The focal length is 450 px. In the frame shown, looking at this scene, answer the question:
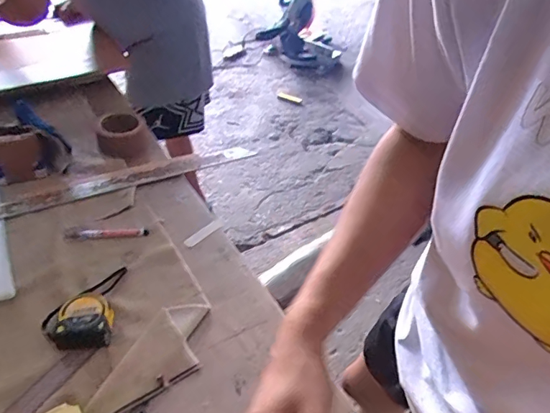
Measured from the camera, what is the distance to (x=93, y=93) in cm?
107.7

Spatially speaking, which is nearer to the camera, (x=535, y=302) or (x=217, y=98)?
(x=535, y=302)

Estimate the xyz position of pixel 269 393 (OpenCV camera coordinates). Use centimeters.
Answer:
(-0.4, 14.5, 34.8)

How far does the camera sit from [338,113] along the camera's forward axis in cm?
262.1

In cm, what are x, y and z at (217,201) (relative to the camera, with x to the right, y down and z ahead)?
(-25.7, -2.1, 197.8)

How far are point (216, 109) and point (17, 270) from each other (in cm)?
206.6

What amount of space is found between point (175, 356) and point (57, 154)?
18.35 inches

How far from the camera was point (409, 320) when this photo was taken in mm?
528

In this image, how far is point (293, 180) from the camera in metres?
2.15

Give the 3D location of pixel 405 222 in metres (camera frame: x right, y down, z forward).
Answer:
(0.121, 0.015, 0.425)

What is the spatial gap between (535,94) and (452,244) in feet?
0.43

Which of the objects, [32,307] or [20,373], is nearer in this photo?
[20,373]

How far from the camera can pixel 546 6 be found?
0.22m

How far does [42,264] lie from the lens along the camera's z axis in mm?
656

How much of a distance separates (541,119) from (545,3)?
0.05 metres

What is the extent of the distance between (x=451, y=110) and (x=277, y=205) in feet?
5.35

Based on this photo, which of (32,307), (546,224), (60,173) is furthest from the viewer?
(60,173)

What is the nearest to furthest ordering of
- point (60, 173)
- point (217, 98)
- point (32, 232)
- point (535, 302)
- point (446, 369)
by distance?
point (535, 302)
point (446, 369)
point (32, 232)
point (60, 173)
point (217, 98)

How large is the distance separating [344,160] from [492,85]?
2.03 metres

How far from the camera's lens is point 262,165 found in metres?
2.20

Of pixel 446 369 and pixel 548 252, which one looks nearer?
pixel 548 252

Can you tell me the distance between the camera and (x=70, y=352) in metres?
0.56

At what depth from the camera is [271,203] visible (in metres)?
2.00
